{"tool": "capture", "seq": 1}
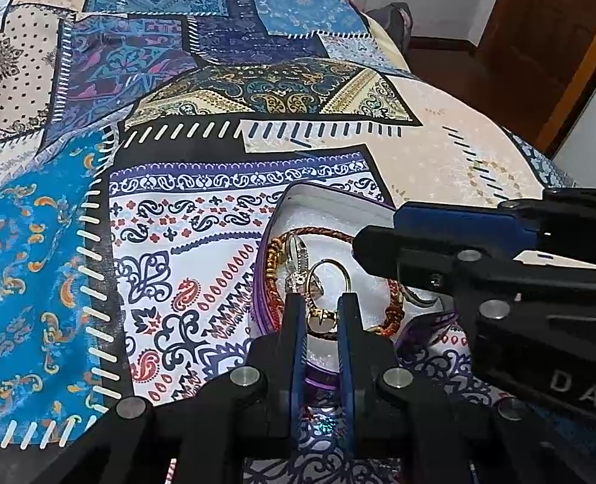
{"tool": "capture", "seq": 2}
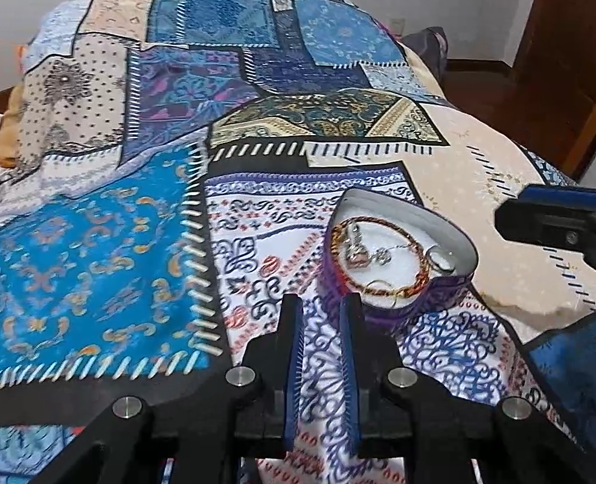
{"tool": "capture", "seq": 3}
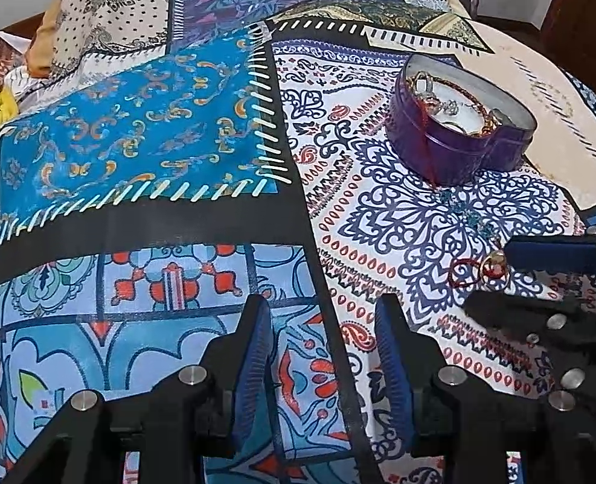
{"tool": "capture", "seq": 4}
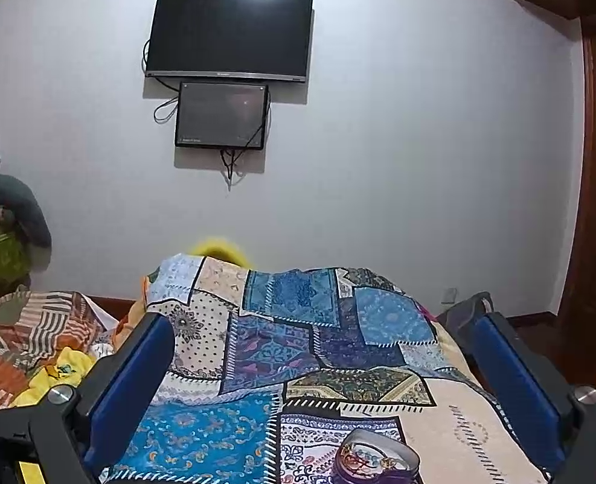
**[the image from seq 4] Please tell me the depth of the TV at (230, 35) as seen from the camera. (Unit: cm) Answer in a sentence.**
I'd say 141.6 centimetres.

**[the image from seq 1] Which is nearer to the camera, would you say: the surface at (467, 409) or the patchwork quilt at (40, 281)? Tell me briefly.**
The surface at (467, 409), I think.

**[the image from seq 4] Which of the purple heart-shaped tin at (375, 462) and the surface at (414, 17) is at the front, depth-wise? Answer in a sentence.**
That's the purple heart-shaped tin at (375, 462).

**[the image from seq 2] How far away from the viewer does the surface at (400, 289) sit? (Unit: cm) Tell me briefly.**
Roughly 20.2 centimetres.

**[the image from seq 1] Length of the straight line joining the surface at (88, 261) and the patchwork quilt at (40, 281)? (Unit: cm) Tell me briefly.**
Roughly 3.5 centimetres.

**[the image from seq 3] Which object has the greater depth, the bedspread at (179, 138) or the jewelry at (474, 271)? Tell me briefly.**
The bedspread, I'd say.

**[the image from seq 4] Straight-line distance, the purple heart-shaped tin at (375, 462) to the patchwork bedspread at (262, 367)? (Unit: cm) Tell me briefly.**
Around 36.5 centimetres.

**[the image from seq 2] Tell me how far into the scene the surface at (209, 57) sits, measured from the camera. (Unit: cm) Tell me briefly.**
Depth: 55.0 centimetres.

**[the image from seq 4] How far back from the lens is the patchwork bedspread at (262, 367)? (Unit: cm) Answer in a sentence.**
It's roughly 70.3 centimetres from the lens.

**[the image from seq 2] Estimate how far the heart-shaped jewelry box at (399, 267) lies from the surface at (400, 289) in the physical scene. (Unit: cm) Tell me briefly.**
Around 1.9 centimetres, point to point.

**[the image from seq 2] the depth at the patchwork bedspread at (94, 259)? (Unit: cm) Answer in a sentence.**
It's 23.5 centimetres away.

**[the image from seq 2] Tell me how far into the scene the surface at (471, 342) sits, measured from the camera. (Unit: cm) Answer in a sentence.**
I'd estimate 19.9 centimetres.

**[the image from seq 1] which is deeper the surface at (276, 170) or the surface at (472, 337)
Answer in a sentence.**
That would be the surface at (276, 170).

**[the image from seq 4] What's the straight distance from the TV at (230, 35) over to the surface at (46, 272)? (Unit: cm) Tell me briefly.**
Around 149.5 centimetres.

